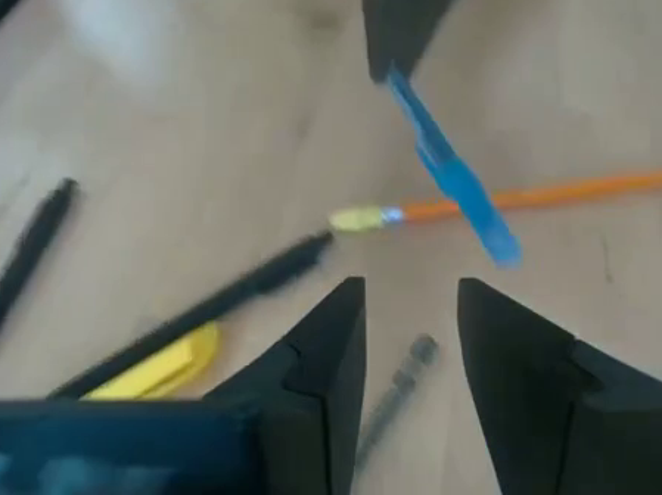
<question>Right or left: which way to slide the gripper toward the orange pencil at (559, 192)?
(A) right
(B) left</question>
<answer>(A) right</answer>
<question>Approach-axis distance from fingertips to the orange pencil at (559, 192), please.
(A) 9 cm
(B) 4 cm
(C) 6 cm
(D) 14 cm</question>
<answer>(D) 14 cm</answer>
